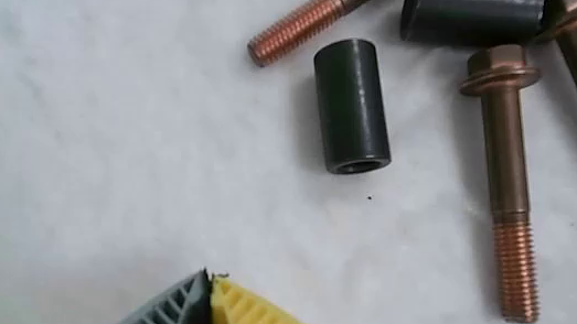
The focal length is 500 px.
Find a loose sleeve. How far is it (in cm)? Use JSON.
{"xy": [353, 105], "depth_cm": 13.7}
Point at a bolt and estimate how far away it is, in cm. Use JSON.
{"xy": [506, 176], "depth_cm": 13.7}
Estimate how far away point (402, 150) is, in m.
0.149
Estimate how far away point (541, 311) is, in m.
0.137
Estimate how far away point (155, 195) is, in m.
0.152
